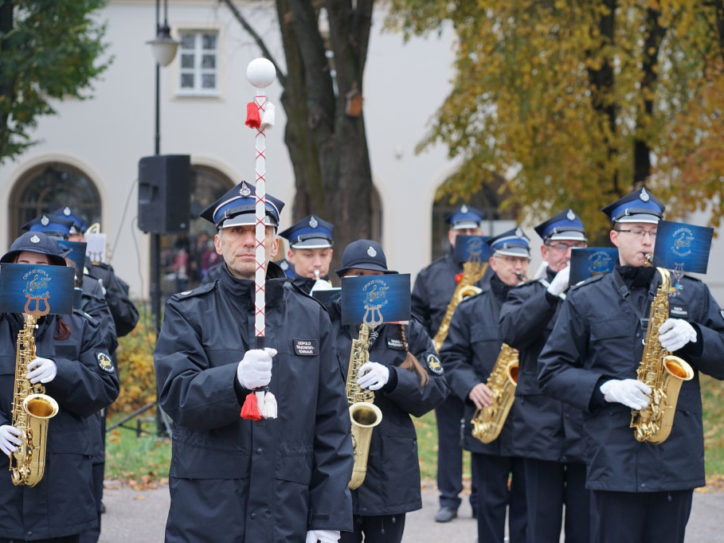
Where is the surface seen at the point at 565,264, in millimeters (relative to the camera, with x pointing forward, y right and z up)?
(7305, 1391, 46)

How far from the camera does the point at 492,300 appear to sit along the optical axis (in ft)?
25.4

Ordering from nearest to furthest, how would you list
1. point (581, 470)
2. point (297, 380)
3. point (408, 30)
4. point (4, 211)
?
point (297, 380) < point (581, 470) < point (408, 30) < point (4, 211)

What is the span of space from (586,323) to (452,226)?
4747 mm

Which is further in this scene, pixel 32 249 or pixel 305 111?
pixel 305 111

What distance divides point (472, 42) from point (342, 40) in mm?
4720

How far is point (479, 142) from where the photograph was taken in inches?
700

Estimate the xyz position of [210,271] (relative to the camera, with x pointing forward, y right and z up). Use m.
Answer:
(7.14, -1.01, 0.00)

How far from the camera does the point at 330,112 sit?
1286cm

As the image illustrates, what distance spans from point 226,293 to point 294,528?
92 cm

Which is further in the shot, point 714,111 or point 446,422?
point 714,111

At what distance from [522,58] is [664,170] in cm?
280

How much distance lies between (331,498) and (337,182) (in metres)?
8.69

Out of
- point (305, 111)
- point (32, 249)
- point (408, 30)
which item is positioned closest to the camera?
point (32, 249)

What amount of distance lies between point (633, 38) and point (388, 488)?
1231cm

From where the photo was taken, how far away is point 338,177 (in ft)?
41.0

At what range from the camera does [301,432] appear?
4.03m

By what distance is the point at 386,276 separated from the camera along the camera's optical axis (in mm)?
5606

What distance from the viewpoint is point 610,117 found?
16600 millimetres

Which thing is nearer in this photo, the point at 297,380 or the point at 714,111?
the point at 297,380

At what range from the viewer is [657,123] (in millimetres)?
16995

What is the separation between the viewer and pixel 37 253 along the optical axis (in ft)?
17.3

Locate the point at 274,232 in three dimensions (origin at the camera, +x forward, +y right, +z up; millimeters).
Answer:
(4182, -343, 154)
